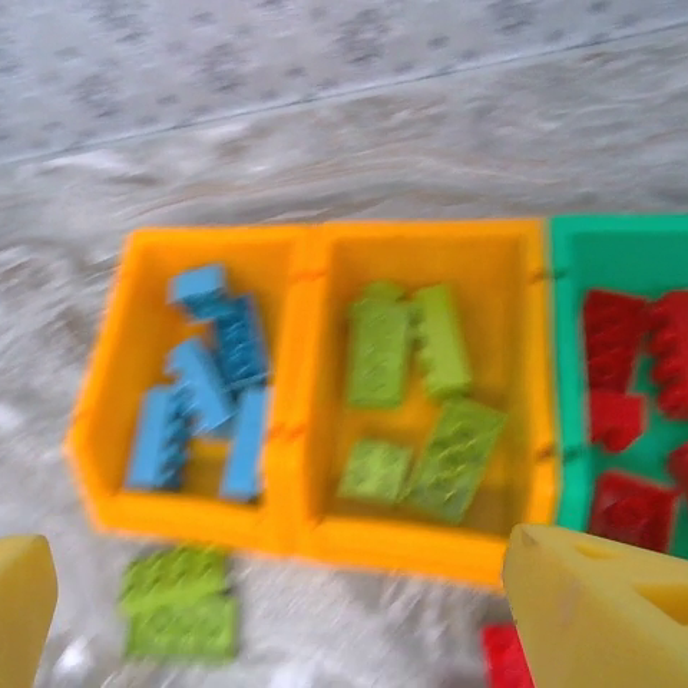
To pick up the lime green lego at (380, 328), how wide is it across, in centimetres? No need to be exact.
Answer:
3 centimetres
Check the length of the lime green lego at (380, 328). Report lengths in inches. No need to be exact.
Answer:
3 inches
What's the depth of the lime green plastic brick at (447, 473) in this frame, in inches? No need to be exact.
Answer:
12 inches
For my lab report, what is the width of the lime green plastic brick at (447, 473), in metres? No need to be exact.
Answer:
0.03 metres
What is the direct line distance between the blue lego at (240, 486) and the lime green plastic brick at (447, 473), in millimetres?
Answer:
113 millimetres
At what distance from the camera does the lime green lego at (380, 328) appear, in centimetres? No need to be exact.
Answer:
33 centimetres
